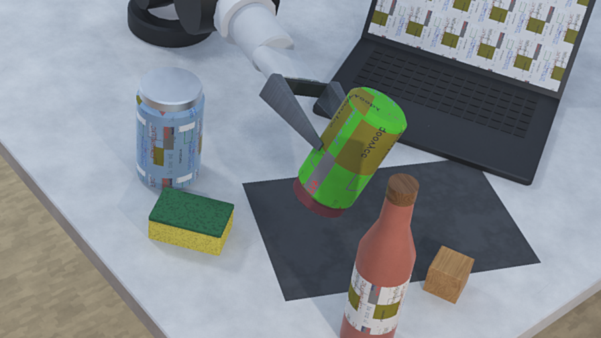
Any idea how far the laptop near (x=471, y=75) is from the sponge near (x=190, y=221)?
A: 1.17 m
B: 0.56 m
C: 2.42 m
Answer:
B
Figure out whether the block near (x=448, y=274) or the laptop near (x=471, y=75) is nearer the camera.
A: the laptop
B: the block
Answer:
B
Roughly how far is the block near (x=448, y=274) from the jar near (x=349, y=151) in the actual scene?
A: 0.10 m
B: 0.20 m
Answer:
B
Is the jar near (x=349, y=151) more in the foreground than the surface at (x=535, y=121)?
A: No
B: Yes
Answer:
B
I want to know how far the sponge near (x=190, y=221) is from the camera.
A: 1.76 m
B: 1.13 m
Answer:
B
